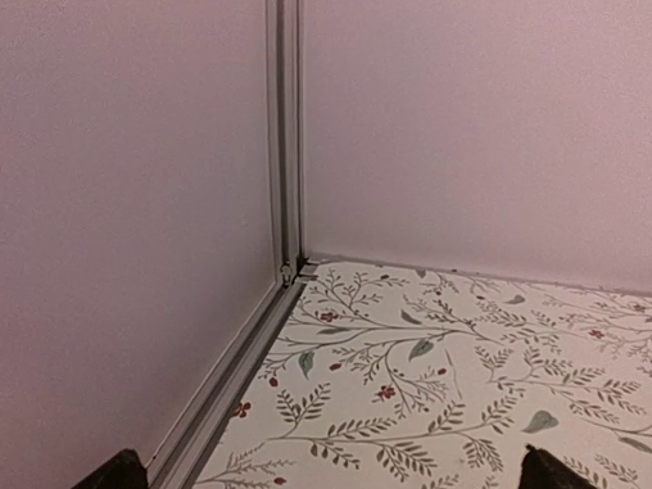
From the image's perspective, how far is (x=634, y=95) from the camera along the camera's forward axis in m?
0.362

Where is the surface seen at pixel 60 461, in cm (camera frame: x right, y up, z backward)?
(-14.7, -11.9, -19.1)

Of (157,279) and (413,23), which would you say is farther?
(413,23)

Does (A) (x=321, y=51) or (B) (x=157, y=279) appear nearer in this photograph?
(B) (x=157, y=279)

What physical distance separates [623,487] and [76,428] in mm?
340

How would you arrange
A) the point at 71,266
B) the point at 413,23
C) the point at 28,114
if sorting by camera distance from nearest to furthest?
the point at 28,114 < the point at 71,266 < the point at 413,23

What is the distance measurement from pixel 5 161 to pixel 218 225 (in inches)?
9.00

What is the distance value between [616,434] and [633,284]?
0.887 ft

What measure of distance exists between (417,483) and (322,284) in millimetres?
245

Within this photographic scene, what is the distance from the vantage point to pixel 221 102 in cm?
35.4

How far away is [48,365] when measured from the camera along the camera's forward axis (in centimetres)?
18.8

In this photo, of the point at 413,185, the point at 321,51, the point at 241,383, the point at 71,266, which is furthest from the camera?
the point at 413,185

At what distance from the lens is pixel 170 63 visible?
0.270 metres

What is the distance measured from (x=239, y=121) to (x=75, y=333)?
0.830 ft

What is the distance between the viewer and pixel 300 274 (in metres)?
0.508

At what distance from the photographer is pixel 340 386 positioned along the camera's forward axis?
0.314m

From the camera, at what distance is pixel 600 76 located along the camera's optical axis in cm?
36.7

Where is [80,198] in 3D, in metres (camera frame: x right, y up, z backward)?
(-0.131, 0.025, -0.207)

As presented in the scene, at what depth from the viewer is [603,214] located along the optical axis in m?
0.423

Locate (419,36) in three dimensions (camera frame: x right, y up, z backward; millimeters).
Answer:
(94, 213, -406)

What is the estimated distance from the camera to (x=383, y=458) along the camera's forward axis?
0.829 ft

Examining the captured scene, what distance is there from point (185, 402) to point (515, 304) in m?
0.322

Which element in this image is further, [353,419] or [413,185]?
[413,185]
